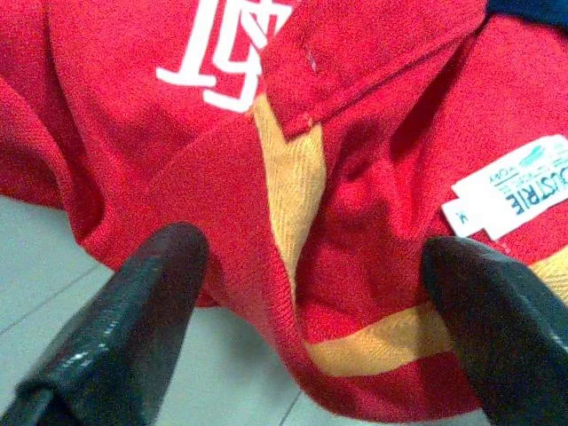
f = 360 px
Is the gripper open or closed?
It is open.
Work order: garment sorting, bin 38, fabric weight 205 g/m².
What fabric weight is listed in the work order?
205 g/m²
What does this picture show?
Two dark gripper fingers are over a crumpled red garment with yellow trim, white lettering and a white label, lying on a pale tiled surface.
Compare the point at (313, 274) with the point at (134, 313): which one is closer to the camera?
the point at (134, 313)
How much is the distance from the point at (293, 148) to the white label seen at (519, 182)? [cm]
6.6 cm
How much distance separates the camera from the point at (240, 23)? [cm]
14.1 cm
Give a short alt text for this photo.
Dark gripper fingers above a rumpled red and yellow garment.
